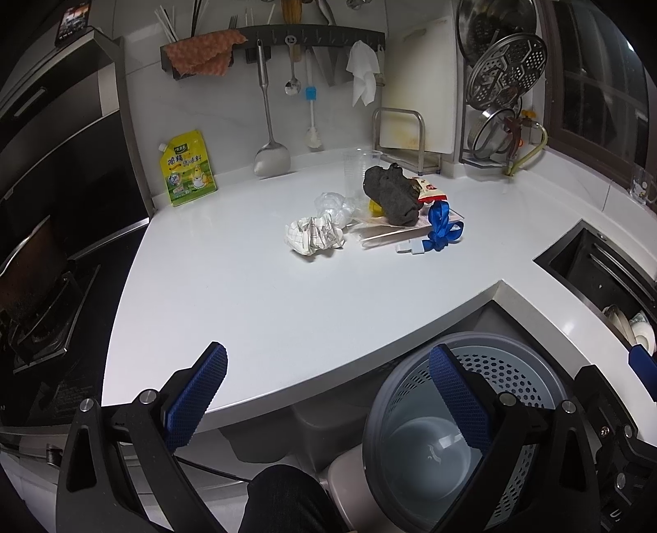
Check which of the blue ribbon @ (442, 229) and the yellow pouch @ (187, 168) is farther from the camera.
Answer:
yellow pouch
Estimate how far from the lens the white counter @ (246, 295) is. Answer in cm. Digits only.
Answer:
27.2
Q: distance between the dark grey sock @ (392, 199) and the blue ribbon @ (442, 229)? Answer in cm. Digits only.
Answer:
8.5
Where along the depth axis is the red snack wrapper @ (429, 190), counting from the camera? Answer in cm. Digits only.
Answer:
33.0
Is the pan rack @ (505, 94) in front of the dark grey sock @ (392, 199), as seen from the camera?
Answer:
No.
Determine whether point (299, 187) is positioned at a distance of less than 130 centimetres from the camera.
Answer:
Yes.
